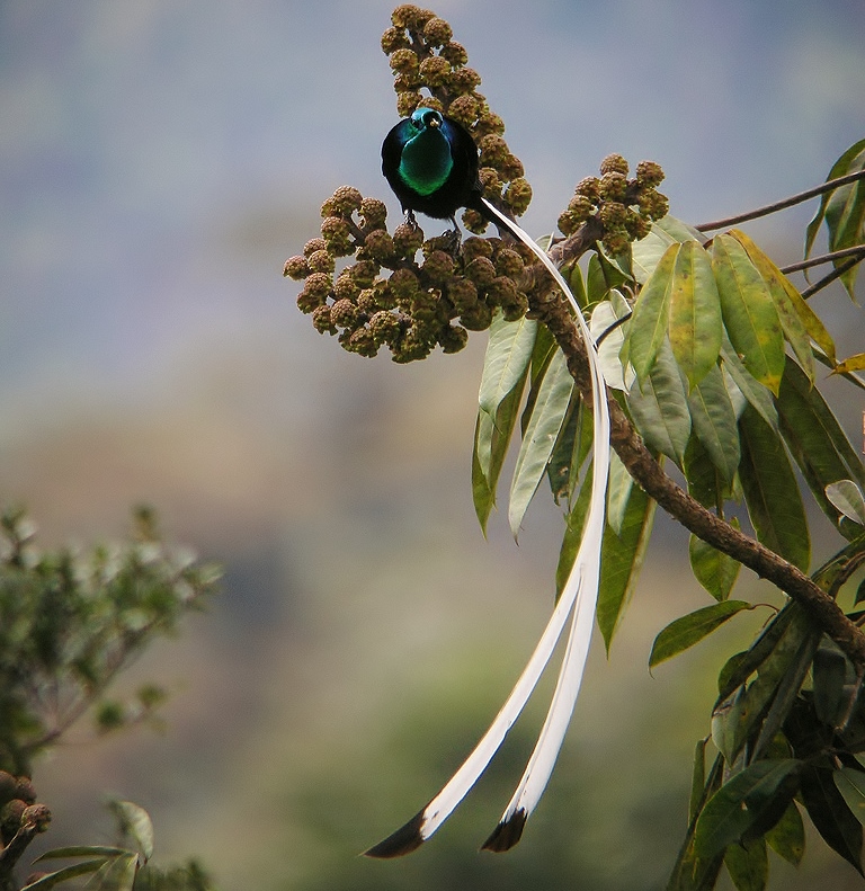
What is the longest measurement of the drooping leaf at pixel (x=499, y=408)?
23 centimetres end to end.
How long is the green leaf at pixel (x=540, y=438) please?
Probably 21 centimetres.
Distance from the green leaf at pixel (x=540, y=438) to the flower cluster at pixel (x=408, y=285)?
It comes to 40 centimetres.
checking depth order, the flower cluster at pixel (x=408, y=285) or the drooping leaf at pixel (x=499, y=408) nearer the camera?
The closer one is the flower cluster.
